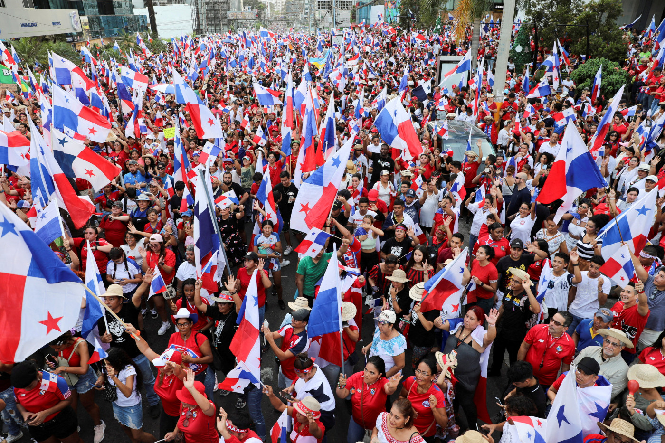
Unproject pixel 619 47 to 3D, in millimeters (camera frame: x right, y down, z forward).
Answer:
(11970, -7267, 19281)

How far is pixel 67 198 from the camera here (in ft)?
22.8

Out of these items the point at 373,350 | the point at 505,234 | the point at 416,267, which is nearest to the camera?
the point at 373,350

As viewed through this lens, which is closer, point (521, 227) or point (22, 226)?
point (22, 226)

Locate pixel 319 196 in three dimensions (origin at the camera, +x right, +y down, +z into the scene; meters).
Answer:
(-0.18, -0.35, 6.50)

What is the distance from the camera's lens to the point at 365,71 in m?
24.0

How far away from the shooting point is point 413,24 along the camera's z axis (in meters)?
47.7

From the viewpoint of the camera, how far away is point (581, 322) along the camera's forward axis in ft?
16.0

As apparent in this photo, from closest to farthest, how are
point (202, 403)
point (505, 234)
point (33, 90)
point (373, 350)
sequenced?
point (202, 403) → point (373, 350) → point (505, 234) → point (33, 90)

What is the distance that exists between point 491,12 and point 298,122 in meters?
17.5

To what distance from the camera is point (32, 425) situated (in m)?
4.10

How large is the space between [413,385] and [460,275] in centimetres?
145

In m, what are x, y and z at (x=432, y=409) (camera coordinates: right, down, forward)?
(0.86, 1.62, 3.98)

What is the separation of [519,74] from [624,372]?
21710 millimetres

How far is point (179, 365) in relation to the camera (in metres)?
4.14

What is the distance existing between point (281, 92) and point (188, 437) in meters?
14.2

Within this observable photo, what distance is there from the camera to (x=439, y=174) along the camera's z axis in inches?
348

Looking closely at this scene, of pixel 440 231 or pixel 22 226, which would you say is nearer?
pixel 22 226

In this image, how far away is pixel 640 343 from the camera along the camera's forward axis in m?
4.79

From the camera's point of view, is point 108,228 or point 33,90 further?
point 33,90

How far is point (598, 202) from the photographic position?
23.7 feet

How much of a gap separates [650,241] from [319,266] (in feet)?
16.0

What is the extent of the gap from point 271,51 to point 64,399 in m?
31.3
